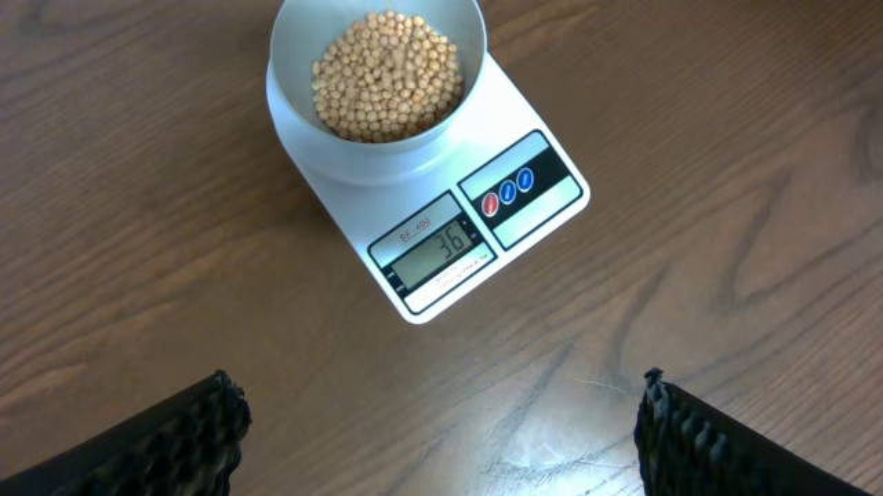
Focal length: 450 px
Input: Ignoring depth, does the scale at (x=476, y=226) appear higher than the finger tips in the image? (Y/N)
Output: Y
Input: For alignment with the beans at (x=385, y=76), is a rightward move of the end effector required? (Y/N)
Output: N
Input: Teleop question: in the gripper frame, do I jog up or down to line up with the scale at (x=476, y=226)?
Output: down
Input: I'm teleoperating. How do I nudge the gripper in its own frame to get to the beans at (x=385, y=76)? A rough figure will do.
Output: left 4cm, up 5cm, forward 23cm
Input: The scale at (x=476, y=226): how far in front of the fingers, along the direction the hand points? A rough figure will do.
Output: 20cm
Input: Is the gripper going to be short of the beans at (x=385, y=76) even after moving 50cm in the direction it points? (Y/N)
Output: N
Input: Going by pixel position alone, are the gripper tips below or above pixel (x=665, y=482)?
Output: above
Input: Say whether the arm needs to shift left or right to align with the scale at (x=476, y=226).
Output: right
